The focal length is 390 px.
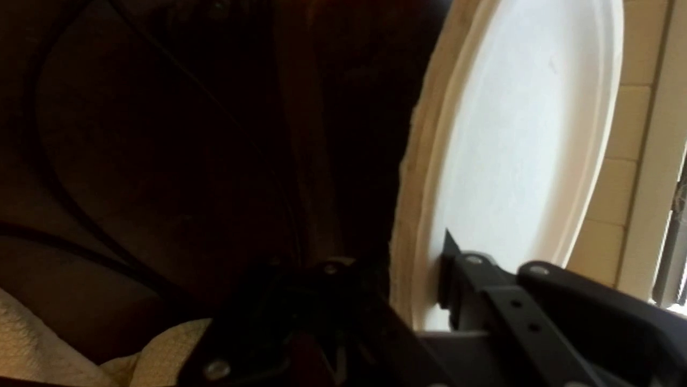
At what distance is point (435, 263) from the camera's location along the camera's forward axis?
0.129 m

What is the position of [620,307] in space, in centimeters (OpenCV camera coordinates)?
(7.0, 2.9, 10.1)

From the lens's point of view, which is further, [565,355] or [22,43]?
[22,43]

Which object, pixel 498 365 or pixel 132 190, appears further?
pixel 132 190

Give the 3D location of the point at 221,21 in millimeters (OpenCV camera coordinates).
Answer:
(-60, -84, 190)

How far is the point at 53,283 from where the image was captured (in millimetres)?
214

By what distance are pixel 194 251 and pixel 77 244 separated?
0.233 ft

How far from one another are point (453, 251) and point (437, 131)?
4.2 centimetres

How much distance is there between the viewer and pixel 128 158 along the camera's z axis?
230 millimetres

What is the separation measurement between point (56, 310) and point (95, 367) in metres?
0.042

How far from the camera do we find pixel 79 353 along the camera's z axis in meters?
0.231

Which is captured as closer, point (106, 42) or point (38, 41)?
point (38, 41)

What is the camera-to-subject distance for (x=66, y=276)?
218mm

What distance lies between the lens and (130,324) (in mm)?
250

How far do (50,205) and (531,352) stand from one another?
9.11 inches

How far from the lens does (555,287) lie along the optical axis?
110 mm

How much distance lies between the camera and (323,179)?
7.28 inches

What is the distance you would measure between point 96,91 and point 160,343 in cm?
15.1

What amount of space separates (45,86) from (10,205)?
0.200ft

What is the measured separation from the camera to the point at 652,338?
9.5 cm

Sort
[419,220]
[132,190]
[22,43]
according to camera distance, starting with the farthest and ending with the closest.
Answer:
1. [132,190]
2. [22,43]
3. [419,220]

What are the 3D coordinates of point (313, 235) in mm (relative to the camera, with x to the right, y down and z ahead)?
(-16, 20, 198)

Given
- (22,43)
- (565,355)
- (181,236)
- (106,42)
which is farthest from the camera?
(181,236)
